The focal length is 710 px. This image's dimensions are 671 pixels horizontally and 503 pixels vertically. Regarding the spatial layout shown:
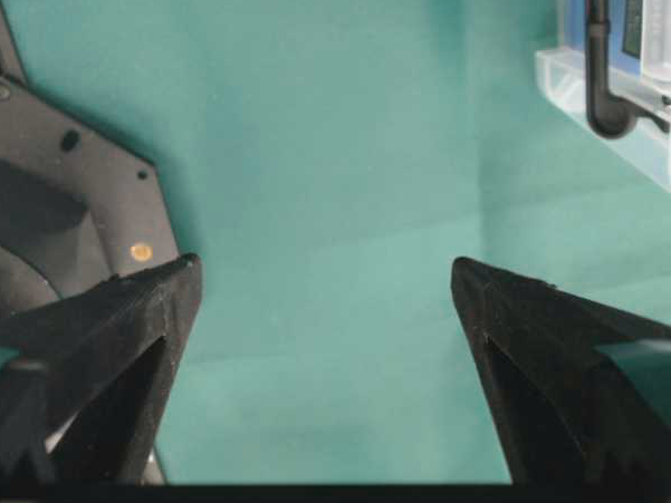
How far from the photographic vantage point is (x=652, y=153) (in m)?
0.287

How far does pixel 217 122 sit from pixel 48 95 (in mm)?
88

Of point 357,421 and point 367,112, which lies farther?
point 357,421

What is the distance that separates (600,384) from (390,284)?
1.141ft

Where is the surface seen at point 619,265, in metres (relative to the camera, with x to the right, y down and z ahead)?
(0.181, 0.009, 0.457)

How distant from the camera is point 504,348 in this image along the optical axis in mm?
137

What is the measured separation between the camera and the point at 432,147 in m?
0.405

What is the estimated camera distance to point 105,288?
0.134 metres

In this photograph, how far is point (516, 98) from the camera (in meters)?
0.398

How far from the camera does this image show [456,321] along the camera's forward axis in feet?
1.511

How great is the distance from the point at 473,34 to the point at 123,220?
21.7 centimetres

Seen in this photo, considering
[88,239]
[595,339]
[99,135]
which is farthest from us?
[88,239]

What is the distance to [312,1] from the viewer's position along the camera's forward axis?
0.362 metres

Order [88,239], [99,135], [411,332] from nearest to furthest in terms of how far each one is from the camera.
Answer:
[99,135] < [88,239] < [411,332]

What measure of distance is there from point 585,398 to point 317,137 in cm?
31.0

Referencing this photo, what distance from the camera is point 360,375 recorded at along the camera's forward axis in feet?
1.546

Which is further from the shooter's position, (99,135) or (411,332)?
(411,332)

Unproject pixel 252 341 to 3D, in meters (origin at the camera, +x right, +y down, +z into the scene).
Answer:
(-0.052, 0.057, 0.450)

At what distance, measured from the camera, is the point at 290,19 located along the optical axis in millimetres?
364

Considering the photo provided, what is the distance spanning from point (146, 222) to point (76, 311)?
0.926ft

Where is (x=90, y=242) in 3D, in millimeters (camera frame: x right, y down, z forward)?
(-138, -5, 397)

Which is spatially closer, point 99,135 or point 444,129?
point 99,135

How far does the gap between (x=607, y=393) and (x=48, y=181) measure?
34.9cm
